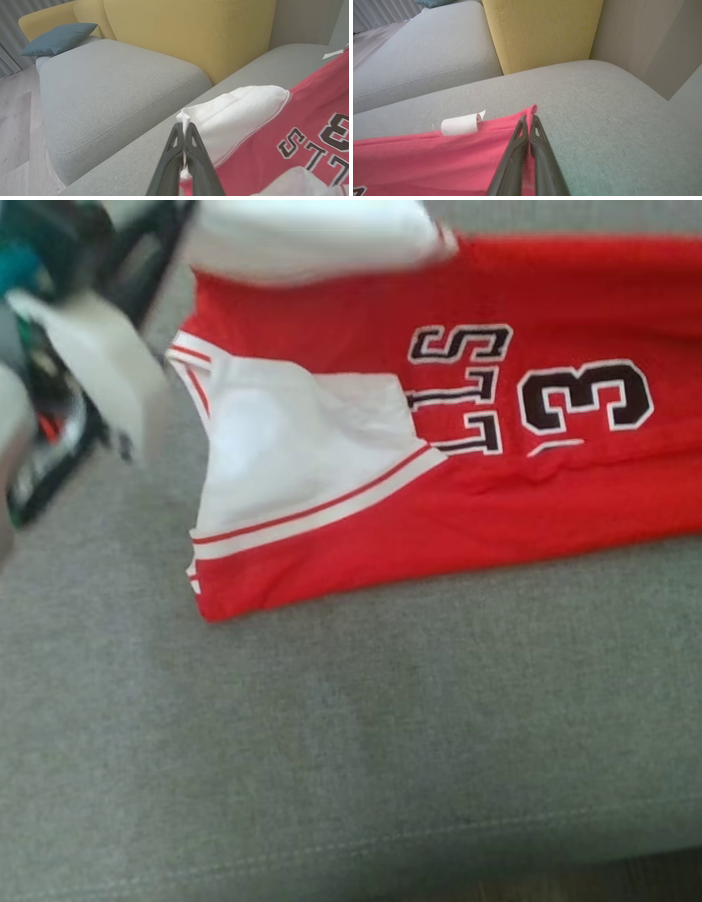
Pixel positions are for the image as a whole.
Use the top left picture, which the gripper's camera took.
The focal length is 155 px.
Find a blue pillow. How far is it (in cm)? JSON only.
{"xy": [57, 38], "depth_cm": 113.1}
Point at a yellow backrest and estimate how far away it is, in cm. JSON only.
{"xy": [187, 28], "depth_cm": 58.5}
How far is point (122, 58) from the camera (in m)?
0.709
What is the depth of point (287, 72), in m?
0.378
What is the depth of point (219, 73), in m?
0.603
